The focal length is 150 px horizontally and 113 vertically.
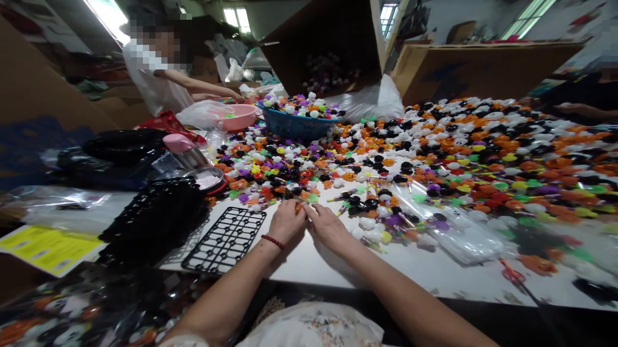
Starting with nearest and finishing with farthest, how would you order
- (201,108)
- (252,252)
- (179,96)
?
(252,252), (201,108), (179,96)

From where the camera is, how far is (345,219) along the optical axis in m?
0.449

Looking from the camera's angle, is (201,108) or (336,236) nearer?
(336,236)

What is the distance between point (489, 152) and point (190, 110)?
126.1 cm

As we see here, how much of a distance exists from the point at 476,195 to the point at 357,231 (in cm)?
42.7

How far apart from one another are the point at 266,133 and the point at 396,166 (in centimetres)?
61.5

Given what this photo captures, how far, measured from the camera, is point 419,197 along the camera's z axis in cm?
48.9

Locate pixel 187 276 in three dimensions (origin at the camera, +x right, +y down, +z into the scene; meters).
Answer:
(-0.454, 0.526, 0.592)

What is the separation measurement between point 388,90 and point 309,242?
1007mm

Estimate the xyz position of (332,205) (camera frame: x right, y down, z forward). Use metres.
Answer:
(0.092, 0.133, 0.493)

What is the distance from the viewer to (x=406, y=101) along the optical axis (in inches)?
38.01

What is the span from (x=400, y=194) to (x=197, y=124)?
99.0cm

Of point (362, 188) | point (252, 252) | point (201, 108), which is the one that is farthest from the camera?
point (201, 108)

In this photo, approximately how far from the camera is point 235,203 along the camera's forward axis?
1.639 ft

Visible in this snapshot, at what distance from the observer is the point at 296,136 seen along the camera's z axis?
638mm

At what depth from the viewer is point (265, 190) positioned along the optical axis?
479 millimetres

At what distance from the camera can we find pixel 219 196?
50.0cm

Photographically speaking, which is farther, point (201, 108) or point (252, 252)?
point (201, 108)

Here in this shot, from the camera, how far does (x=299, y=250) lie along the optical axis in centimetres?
37.7

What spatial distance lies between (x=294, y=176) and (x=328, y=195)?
0.147 meters

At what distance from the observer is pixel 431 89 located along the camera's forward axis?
894 millimetres

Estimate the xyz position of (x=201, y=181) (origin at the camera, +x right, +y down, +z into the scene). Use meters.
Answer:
(-0.359, 0.034, 0.537)

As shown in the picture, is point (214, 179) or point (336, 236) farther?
point (214, 179)
